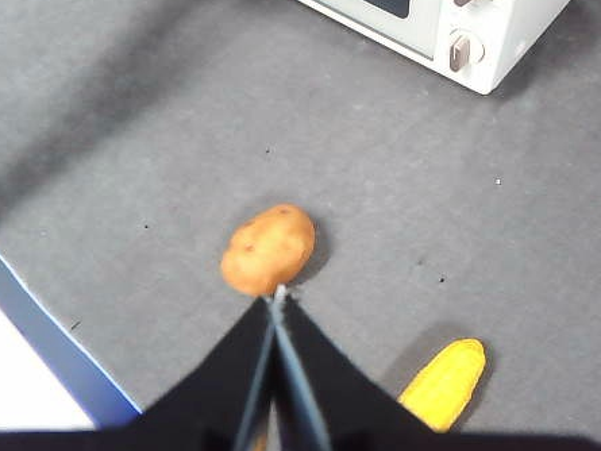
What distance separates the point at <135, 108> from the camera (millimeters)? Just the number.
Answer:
657
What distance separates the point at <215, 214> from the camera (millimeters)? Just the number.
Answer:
589
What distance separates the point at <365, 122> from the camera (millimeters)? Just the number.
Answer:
623
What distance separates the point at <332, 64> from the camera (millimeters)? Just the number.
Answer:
661
